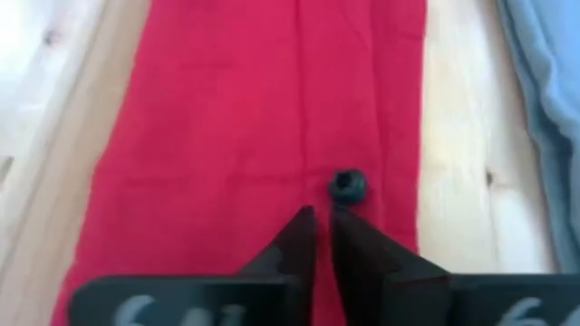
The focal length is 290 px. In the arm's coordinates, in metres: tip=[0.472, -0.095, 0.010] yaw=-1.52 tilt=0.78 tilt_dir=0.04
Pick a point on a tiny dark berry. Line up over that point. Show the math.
Tiny dark berry: at (347, 185)
Where the gripper would land: (318, 221)
Gap right in the image ≈ 0.011 m
Gap up in the image ≈ 0.012 m
Image right, in the arm's axes = (cos(yaw), sin(yaw)) = (cos(-1.52), sin(-1.52)) = (0.051, -0.999)
Image up, in the arm's axes = (-sin(yaw), cos(yaw)) = (0.999, 0.051)
Move = gap right * image right + gap up * image up = 0.011 * (0.051, -0.999) + 0.012 * (0.999, 0.051) = (0.013, -0.010) m
Goal = tip + move = (0.472, -0.095) + (0.013, -0.010) = (0.485, -0.105) m
Length of the move = sqrt(0.013^2 + (-0.010)^2) = 0.016 m
Already lined up (within 0.02 m)? 0.016 < 0.02, so yes
